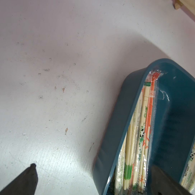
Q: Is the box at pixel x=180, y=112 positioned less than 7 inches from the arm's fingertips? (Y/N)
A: N.
